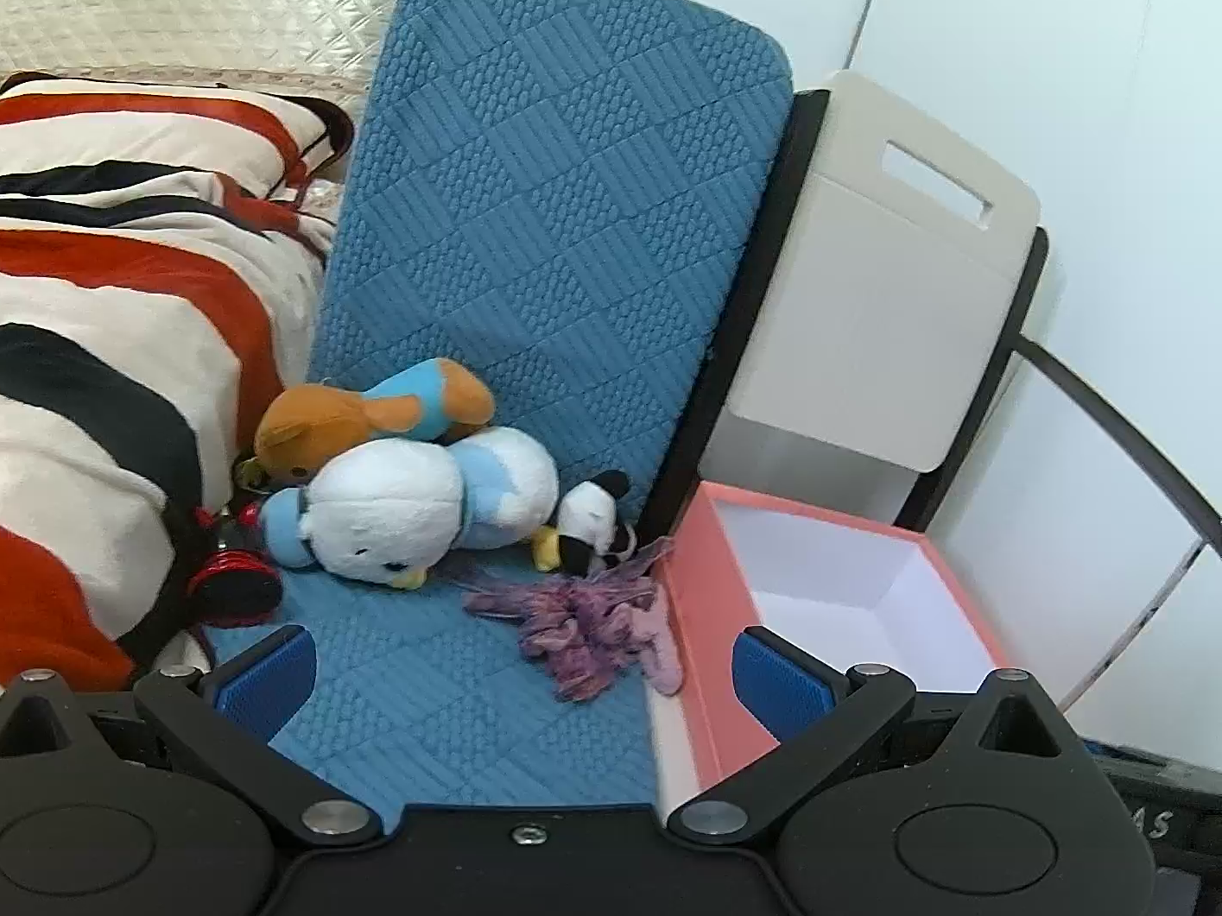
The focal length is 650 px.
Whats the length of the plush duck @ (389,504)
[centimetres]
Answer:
around 24.4 centimetres
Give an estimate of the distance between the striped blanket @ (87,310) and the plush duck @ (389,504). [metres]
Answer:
Approximately 0.277 metres.
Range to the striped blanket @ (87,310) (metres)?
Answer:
Its depth is about 0.376 metres.
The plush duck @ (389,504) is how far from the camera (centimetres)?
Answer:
45.6 centimetres.
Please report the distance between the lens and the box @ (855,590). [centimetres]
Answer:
68.6 centimetres, roughly.
